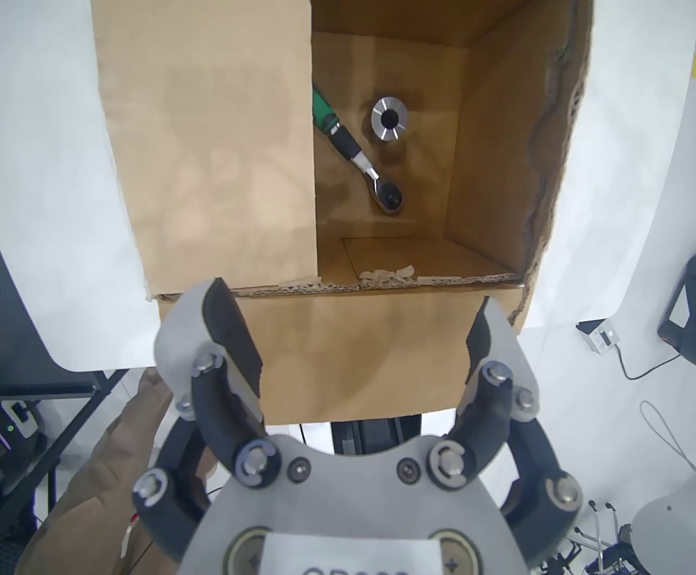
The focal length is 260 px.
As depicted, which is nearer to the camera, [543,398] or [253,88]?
[253,88]

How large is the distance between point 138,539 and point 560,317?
1005 mm

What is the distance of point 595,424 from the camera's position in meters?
1.802

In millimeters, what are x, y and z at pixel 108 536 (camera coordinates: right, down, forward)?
(-518, 521, 477)

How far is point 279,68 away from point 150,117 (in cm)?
8.2

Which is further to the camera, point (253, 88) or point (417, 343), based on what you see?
point (417, 343)

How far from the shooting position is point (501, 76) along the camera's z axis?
241 mm

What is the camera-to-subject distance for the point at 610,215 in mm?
409

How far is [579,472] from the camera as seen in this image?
6.853 ft

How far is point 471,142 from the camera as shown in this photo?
0.972 ft

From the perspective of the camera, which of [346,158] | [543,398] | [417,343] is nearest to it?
[417,343]

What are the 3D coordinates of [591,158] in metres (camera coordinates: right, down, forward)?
(0.355, -0.195, 0.365)

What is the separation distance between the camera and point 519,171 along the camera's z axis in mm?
232

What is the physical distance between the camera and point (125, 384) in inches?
41.65

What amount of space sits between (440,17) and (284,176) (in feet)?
0.741

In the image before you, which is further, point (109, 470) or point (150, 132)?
point (109, 470)

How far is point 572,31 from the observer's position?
162 mm

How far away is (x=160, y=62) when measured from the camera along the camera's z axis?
13.5 centimetres

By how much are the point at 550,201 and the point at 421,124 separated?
0.185 metres

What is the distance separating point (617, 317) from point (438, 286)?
6.092 feet

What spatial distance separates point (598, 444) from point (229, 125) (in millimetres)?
3053

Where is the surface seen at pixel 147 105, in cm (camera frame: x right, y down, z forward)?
(-12.3, -10.7, 14.3)

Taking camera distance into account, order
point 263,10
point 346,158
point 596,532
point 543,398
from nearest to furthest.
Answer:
point 263,10 → point 346,158 → point 543,398 → point 596,532
